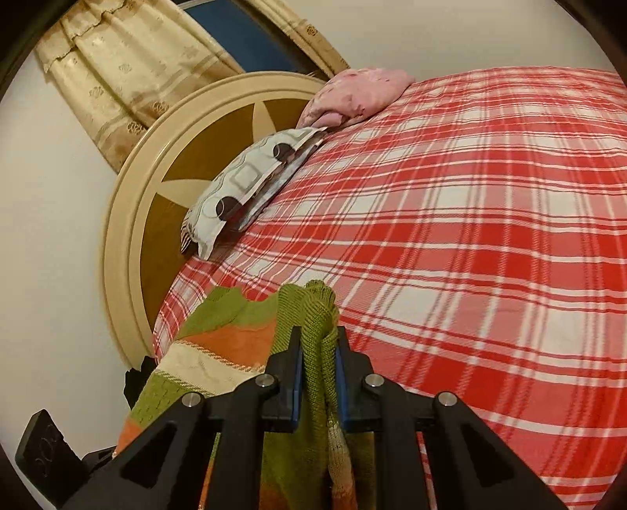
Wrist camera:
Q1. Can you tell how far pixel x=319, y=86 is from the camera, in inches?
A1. Close to 41.8 in.

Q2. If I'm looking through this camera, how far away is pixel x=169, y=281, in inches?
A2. 30.8 in from the camera.

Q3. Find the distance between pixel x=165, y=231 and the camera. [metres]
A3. Around 0.751 m.

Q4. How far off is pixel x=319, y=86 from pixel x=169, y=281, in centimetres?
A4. approx 123.8 cm

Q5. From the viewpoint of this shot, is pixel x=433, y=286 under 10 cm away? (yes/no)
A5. No.

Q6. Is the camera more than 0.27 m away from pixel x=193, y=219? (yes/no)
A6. Yes.

